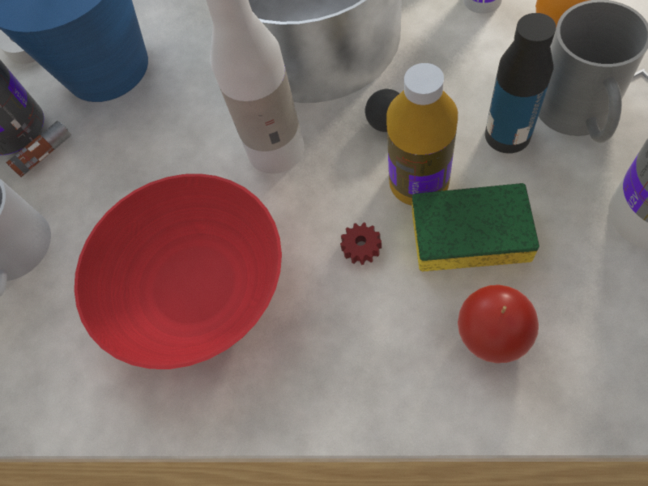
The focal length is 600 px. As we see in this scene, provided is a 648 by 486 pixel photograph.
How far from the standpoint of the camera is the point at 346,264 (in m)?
0.561

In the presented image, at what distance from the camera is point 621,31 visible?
551 mm

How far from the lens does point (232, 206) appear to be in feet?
1.866

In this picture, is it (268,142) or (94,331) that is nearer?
(94,331)

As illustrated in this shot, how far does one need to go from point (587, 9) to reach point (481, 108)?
5.11 inches

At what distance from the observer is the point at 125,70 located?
2.162ft

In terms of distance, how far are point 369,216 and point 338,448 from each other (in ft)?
0.706

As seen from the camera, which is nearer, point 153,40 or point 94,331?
point 94,331

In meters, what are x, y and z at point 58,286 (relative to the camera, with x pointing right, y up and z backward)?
(-0.259, -0.042, -0.587)

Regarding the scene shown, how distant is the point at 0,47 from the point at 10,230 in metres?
0.292

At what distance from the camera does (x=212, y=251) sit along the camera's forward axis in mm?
579

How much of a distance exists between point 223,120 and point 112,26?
0.142m

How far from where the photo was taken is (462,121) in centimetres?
61.5

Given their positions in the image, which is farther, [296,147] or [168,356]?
[296,147]

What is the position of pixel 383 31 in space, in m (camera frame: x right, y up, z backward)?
(0.060, 0.212, -0.602)

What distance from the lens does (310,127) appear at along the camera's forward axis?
2.082ft

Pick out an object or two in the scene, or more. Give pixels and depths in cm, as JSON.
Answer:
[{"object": "gear", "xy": [360, 250], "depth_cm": 55.1}, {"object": "mug", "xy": [589, 82], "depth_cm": 52.5}, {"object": "bottle", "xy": [521, 84], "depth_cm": 50.4}, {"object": "sponge", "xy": [474, 228], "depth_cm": 52.8}]

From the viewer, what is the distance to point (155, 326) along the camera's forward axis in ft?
1.801
